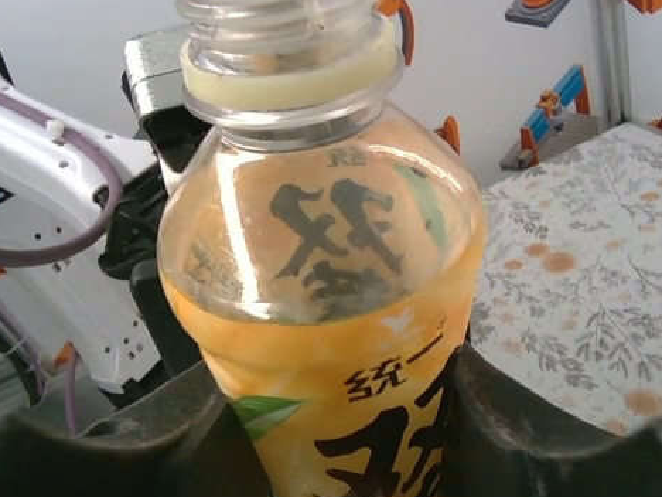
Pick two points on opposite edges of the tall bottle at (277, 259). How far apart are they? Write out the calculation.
Actual size: about 4.9 cm
Edge pixels: (159, 251), (475, 274)
Size in pixels = sqrt((475 - 159)^2 + (274 - 251)^2) = 317 px
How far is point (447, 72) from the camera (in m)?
0.840
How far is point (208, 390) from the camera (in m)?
0.092
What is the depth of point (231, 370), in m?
0.084
